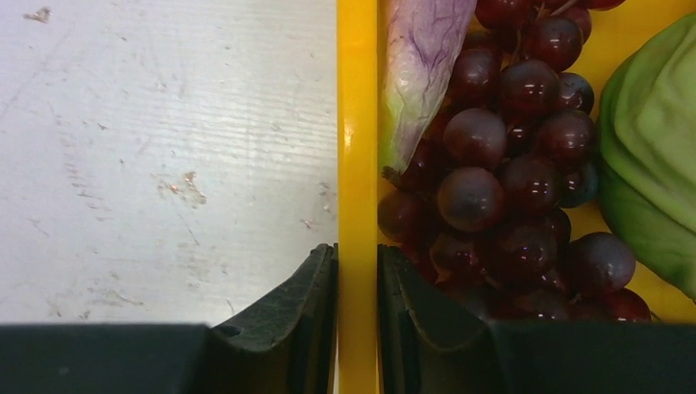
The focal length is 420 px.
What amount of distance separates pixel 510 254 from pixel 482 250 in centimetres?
1.0

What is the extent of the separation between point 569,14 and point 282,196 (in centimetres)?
13.7

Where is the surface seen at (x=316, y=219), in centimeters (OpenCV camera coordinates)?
(-1.4, 1.0, 18.7)

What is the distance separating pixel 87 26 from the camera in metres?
0.183

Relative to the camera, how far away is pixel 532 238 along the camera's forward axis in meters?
0.133

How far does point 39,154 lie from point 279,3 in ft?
0.407

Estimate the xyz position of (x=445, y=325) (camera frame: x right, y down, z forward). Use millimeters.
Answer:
(18, 24, 76)

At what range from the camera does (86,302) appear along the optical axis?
191mm

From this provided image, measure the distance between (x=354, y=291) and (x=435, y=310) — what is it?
1.64 inches

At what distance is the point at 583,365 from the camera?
3.0 centimetres

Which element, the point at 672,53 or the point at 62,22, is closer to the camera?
the point at 672,53

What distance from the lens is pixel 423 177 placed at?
0.154m

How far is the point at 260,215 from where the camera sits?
0.616ft

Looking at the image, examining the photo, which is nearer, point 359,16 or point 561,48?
point 359,16

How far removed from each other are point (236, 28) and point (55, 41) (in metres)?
0.078

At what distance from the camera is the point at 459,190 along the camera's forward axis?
0.433ft

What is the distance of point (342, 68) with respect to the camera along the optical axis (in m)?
0.121

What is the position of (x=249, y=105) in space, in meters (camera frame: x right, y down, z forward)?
(-0.043, -0.040, 0.185)

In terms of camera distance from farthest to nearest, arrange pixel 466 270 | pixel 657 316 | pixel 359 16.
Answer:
pixel 657 316
pixel 466 270
pixel 359 16

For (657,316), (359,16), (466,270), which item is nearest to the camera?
(359,16)

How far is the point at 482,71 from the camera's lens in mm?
146

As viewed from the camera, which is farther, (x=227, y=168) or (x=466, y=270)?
(x=227, y=168)

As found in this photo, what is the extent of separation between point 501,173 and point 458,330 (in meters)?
0.082
